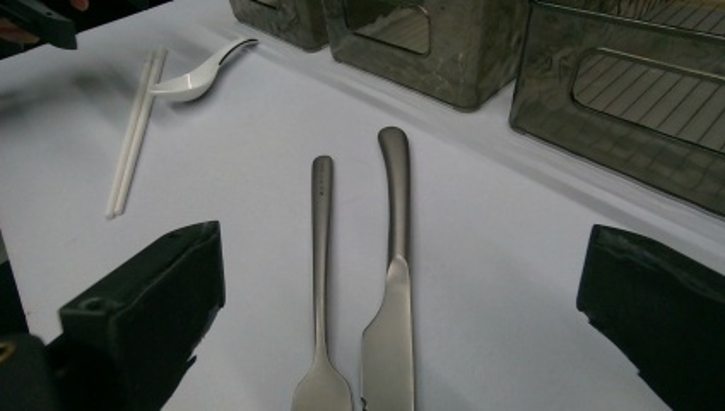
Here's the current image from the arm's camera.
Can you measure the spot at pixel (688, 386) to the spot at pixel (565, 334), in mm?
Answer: about 88mm
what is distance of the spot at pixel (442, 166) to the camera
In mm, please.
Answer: about 222mm
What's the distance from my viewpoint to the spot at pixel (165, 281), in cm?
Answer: about 6.2cm
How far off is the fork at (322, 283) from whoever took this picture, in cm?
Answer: about 17.9cm
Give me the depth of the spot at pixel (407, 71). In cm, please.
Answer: about 26.8cm
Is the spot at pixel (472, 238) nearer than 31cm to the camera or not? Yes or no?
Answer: yes
